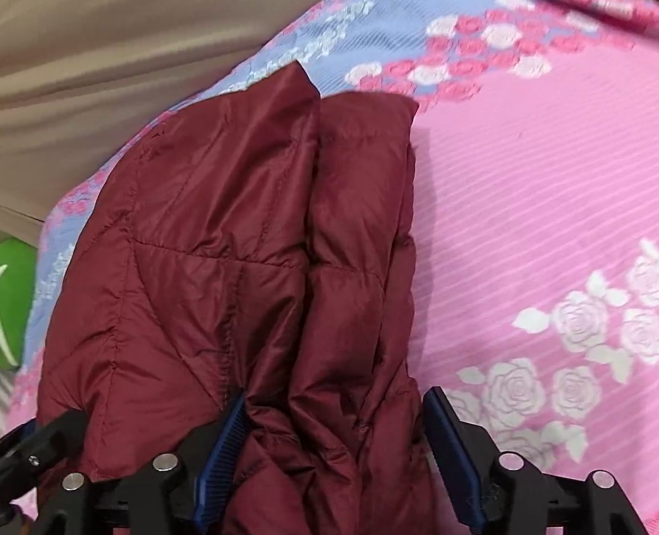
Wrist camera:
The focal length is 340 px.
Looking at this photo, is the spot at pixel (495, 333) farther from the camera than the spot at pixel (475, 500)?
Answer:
yes
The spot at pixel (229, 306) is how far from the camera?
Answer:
approximately 10.7 centimetres
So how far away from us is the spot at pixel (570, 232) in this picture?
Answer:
approximately 12.2 centimetres
